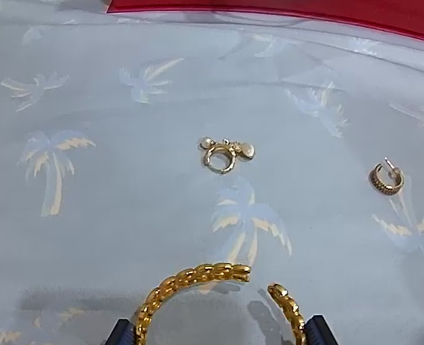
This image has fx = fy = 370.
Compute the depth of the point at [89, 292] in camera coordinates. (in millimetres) 133 mm
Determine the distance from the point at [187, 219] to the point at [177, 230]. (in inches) 0.3 in
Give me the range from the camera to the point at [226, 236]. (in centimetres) 15.3 cm
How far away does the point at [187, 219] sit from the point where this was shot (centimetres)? 15.8 cm
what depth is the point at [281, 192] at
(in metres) 0.171 m
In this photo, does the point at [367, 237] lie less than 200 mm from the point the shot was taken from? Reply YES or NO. YES
